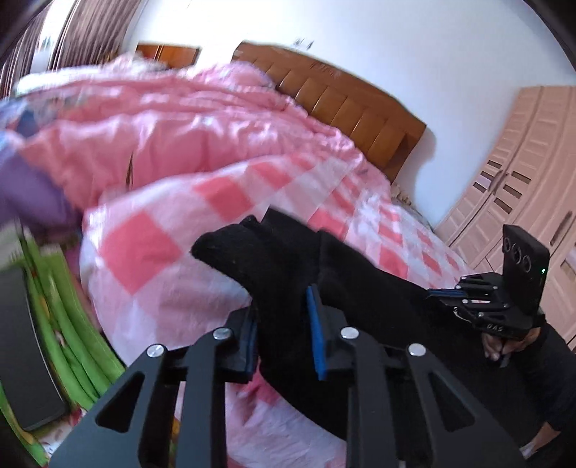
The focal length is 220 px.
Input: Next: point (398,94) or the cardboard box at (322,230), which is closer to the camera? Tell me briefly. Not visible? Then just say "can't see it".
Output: can't see it
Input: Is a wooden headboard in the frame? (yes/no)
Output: yes
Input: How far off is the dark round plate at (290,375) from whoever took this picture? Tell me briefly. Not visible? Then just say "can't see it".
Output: can't see it
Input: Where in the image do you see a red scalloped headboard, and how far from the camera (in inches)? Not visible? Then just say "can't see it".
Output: can't see it
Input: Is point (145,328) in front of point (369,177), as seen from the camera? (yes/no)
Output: yes
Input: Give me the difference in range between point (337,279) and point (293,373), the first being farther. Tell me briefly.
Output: The distance from the camera to point (337,279) exceeds that to point (293,373) by 2.6 inches.
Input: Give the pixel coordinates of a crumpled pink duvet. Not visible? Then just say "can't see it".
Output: (179,126)
